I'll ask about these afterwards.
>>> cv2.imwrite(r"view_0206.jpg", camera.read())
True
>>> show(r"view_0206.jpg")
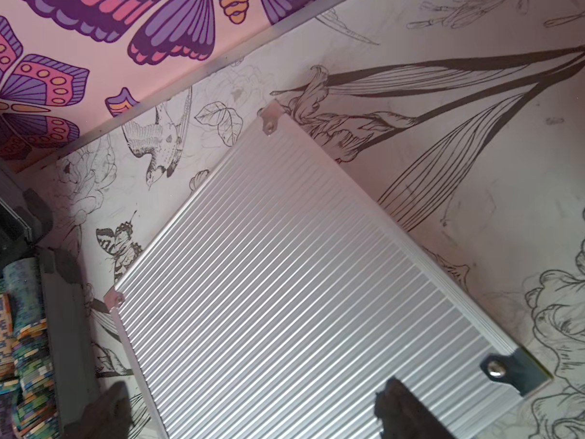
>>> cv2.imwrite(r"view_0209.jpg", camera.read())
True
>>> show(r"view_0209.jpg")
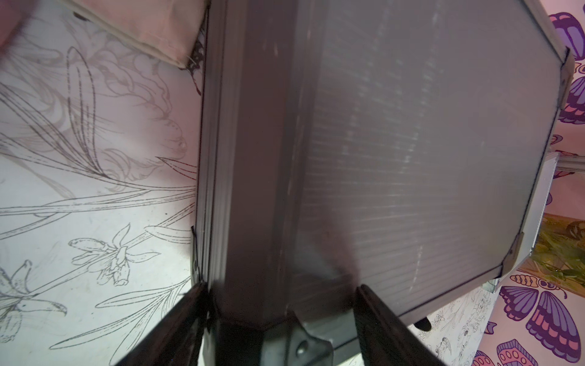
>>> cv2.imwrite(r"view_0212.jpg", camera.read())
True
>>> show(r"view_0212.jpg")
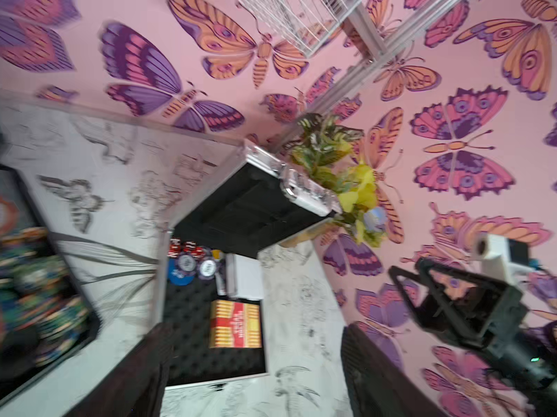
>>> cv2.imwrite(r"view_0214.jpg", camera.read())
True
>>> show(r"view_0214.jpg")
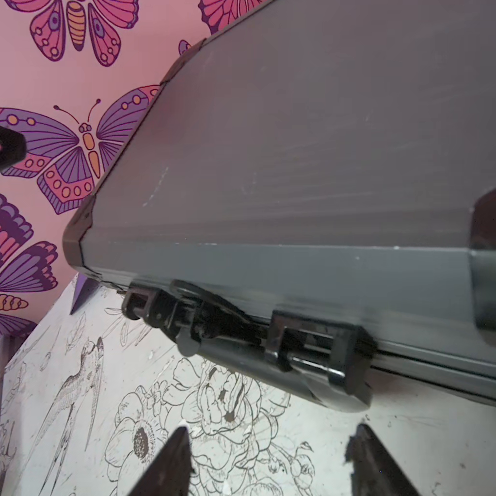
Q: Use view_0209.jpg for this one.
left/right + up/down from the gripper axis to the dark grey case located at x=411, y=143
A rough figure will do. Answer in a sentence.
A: Depth aside, aligning with the dark grey case located at x=411, y=143 needs a move of 58 millimeters to the right and 60 millimeters up.
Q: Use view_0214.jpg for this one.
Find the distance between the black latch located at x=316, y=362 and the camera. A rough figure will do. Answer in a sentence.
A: Measured from the camera, the black latch located at x=316, y=362 is 111 millimeters away.
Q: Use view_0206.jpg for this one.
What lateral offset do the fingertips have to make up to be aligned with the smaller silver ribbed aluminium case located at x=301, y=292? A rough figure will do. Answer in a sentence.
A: Lining my fingers up with the smaller silver ribbed aluminium case located at x=301, y=292 takes a sideways move of 27 millimeters to the right.
